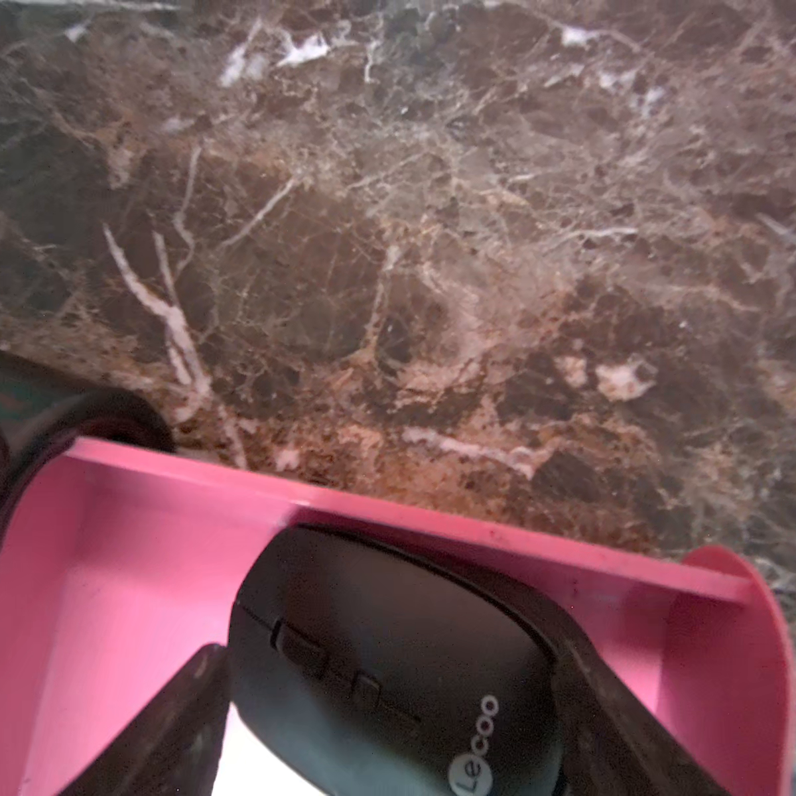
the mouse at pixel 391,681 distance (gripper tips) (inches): 0.2
